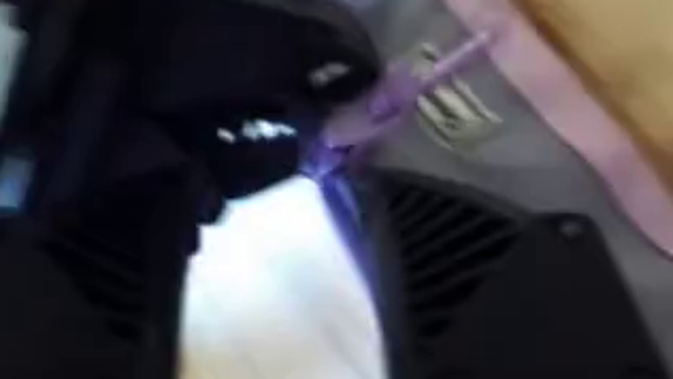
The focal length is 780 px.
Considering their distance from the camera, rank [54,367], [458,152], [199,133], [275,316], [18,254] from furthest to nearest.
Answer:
1. [275,316]
2. [458,152]
3. [199,133]
4. [18,254]
5. [54,367]

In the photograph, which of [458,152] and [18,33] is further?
[458,152]

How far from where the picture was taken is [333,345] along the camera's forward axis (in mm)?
357

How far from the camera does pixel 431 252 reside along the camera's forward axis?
0.488ft

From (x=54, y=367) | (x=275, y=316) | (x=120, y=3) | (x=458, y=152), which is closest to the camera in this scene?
(x=54, y=367)

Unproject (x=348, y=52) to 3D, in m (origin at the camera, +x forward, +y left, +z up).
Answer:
(0.214, -0.003, 0.038)

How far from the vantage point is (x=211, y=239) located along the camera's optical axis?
0.40 meters

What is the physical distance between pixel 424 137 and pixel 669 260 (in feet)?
0.26

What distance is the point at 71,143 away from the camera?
0.19 meters

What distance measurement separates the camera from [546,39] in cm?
29.5

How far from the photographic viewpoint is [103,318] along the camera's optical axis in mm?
128

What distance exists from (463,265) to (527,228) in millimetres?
16

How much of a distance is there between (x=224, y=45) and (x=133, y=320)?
0.09 meters

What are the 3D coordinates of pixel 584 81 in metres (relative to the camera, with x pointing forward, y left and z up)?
(0.286, -0.089, 0.039)

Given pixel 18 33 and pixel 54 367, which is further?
pixel 18 33

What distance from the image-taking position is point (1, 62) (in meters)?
0.16

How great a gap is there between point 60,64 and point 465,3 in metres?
0.15

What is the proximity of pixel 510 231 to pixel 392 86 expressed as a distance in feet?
0.34

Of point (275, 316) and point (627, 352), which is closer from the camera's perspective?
point (627, 352)

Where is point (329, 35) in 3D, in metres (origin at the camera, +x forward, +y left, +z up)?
(0.205, 0.002, 0.041)

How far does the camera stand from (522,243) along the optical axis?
148 mm

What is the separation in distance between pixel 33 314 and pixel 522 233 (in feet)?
0.29

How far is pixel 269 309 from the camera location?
14.98 inches
